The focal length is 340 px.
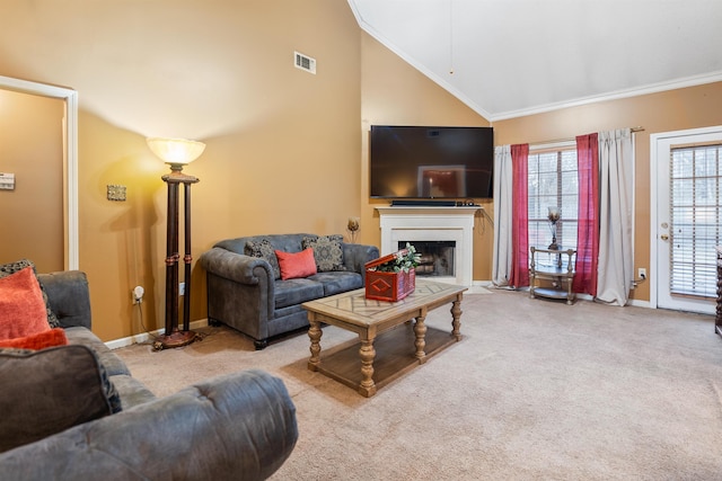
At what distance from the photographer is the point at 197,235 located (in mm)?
3361

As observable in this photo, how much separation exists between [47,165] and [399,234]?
13.1ft

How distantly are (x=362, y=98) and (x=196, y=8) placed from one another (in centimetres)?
228

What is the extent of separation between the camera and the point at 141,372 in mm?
2410

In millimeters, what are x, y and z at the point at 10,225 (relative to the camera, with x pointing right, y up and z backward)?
(-3112, 130, -3043)

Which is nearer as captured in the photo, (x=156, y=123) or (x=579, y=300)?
(x=156, y=123)

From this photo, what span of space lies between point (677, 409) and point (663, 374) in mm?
525

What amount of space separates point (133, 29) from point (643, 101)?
5410 millimetres

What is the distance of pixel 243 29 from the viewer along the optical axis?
11.7 ft

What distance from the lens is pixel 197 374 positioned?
2.39 meters

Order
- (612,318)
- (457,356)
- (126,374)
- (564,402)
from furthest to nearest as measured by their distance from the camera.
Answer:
(612,318) > (457,356) > (564,402) > (126,374)

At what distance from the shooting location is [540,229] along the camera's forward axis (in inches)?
192

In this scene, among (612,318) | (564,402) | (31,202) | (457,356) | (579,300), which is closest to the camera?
(564,402)

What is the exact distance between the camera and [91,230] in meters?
2.73

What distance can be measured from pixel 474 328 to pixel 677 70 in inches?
144

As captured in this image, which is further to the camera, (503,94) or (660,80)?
(503,94)

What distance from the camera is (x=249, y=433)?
0.76 m

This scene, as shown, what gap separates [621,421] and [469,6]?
4.21m

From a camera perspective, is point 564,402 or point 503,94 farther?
point 503,94

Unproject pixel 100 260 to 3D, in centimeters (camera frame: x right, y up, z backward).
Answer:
(-211, -17, -279)

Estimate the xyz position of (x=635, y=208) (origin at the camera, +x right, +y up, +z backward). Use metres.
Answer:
(3.35, 0.39, -4.18)

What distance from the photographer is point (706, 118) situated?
12.3 ft

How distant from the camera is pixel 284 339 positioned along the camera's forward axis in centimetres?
307
